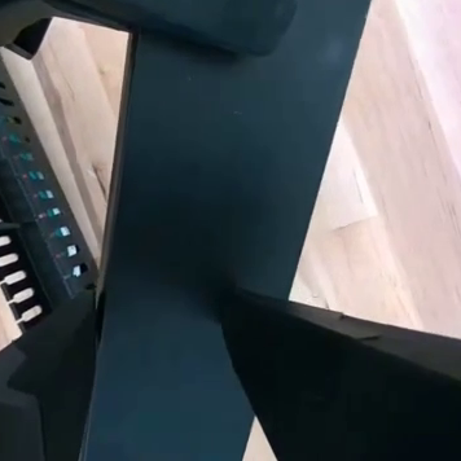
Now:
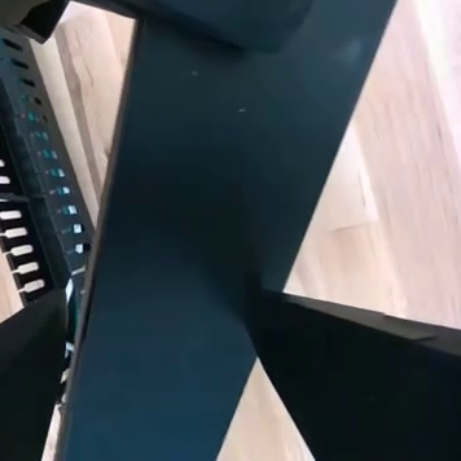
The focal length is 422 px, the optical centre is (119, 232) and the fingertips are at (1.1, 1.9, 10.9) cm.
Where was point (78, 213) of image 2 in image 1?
[71, 233]
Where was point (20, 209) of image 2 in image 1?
[9, 234]
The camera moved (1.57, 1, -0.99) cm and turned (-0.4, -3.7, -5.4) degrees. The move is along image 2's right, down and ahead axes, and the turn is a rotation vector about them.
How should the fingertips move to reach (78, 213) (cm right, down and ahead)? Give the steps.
In image 1: (71, 233)
Lens distortion: small
Without the rotation = (71, 233) rotated by (0.4, 3.7, 5.4) degrees = (99, 227)
Disparity in x = 99 - 78 = 21 px
Pixels from centre = 99 - 119 = -20 px
Depth = (focal length * move right - pixels from centre * move ahead) / disparity = (422 * 1.57 - (-20) * (-0.99)) / 21 = (662.54 - 19.8) / 21 = 642.74 / 21 = 30.6 cm
Right of the camera = (x - centre x) * depth / focal length = (78 - 119) * 30.6 / 422 = -3.0 cm
Down from the camera = (y - centre y) * depth / focal length = (213 - 232) * 30.6 / 422 = -1.4 cm
From the fingertips = (right, down, depth) - fingertips = (-3.0, -1.4, 30.6) - (1.1, 1.9, 10.9) = (-4.1, -3.3, 19.7) cm
If I closed now, would that point be between the fingertips? no
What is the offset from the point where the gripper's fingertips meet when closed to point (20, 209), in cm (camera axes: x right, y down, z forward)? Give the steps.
In image 1: (9, 234)
Lens distortion: small
Without the rotation = (9, 234) rotated by (0.4, 3.7, 5.4) degrees = (38, 222)
Disparity in x = 38 - 20 = 18 px
Pixels from centre = 38 - 119 = -81 px
Depth = (focal length * move right - pixels from centre * move ahead) / disparity = (422 * 1.57 - (-81) * (-0.99)) / 18 = (662.54 - 80.19) / 18 = 582.35 / 18 = 32.4 cm
Right of the camera = (x - centre x) * depth / focal length = (20 - 119) * 32.4 / 422 = -7.6 cm
Down from the camera = (y - centre y) * depth / focal length = (209 - 232) * 32.4 / 422 = -1.8 cm
From the fingertips = (right, down, depth) - fingertips = (-7.6, -1.8, 32.4) - (1.1, 1.9, 10.9) = (-8.7, -3.7, 21.5) cm
If I closed now, would that point be between the fingertips? no
